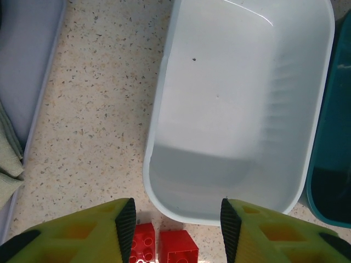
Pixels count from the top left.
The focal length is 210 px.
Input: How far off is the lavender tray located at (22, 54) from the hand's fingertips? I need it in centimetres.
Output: 19.9 centimeters
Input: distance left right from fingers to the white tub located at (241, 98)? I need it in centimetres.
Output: 7.5 centimeters to the right
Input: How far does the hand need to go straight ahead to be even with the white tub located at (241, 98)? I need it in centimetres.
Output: 18.0 centimeters
